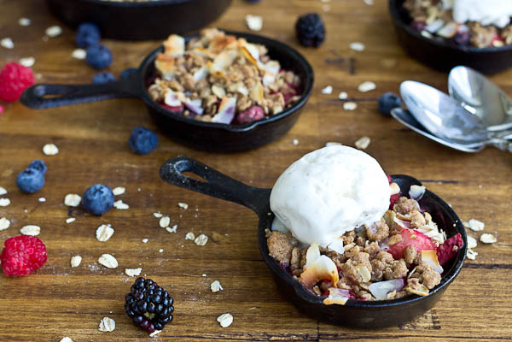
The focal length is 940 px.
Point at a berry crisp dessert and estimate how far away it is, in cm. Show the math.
Location: (221, 79)
Edges: (156, 69), (299, 90)
Apparent span = sqrt((299 - 156)**2 + (90 - 69)**2) = 145 px
Real span ~ 8.1 cm
Depth = focal length * real span / apparent span = 940 * 8.1 / 145 = 52.5 cm
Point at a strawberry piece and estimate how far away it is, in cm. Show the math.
Location: (412, 242)
Edges: (389, 249), (431, 238)
Apparent span = sqrt((431 - 389)**2 + (249 - 238)**2) = 43 px
Real span ~ 1.9 cm
Depth = focal length * real span / apparent span = 940 * 1.9 / 43 = 41.5 cm
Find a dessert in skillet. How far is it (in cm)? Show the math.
Location: (355, 229)
Edges: (273, 188), (440, 274)
Apparent span = sqrt((440 - 273)**2 + (274 - 188)**2) = 188 px
Real span ~ 8.5 cm
Depth = focal length * real span / apparent span = 940 * 8.5 / 188 = 42.5 cm
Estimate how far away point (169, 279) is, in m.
0.453
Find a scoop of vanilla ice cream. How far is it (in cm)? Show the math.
Location: (330, 194)
Edges: (272, 211), (386, 177)
Apparent span = sqrt((386 - 272)**2 + (211 - 177)**2) = 119 px
Real span ~ 5.4 cm
Depth = focal length * real span / apparent span = 940 * 5.4 / 119 = 42.7 cm
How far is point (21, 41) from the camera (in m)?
0.622
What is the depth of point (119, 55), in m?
0.607
